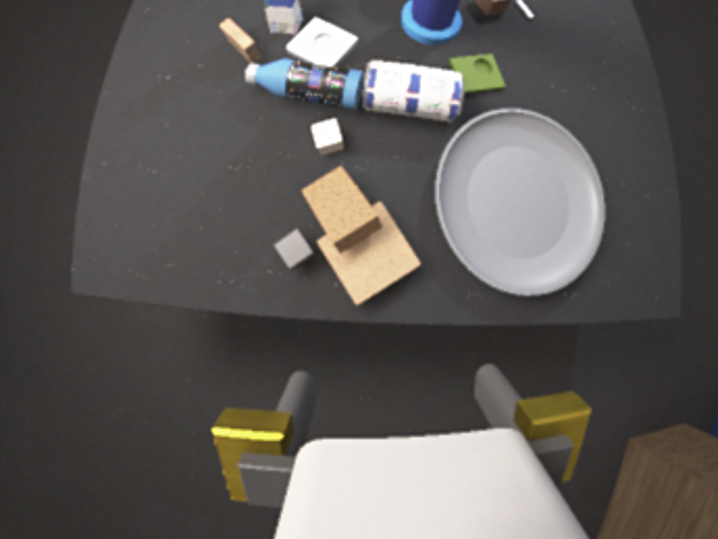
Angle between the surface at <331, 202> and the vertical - 61 deg
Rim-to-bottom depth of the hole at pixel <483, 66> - 0.9 cm
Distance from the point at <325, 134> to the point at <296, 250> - 14.9 cm
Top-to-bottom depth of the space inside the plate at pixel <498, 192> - 2.5 cm
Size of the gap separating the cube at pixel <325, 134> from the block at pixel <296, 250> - 10.4 cm
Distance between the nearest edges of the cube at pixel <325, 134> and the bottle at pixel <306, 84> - 2.2 cm
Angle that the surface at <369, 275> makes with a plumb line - 90 deg
